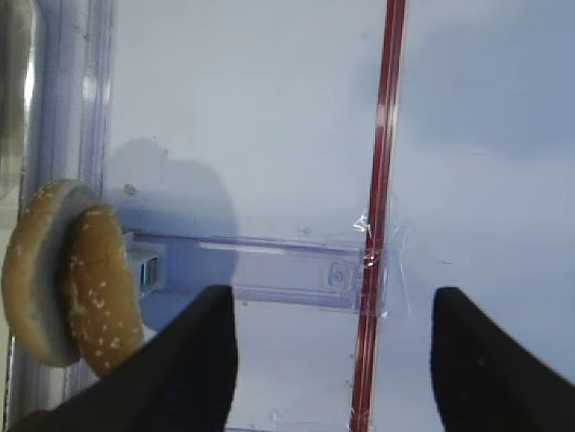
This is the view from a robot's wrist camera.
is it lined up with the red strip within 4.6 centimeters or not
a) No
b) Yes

a

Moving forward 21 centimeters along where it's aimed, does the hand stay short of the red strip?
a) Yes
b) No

b

